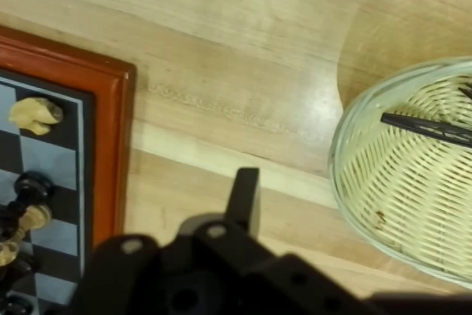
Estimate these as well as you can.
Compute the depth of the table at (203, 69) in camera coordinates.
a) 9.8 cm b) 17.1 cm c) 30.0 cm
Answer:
c
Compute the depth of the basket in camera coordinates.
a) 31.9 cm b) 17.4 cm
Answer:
a
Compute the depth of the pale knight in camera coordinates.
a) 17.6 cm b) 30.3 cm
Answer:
b
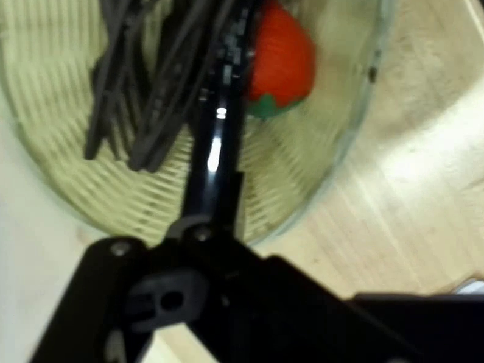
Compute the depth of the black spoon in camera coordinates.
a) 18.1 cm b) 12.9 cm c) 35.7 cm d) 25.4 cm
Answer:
a
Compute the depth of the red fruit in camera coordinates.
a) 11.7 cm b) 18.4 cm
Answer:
b
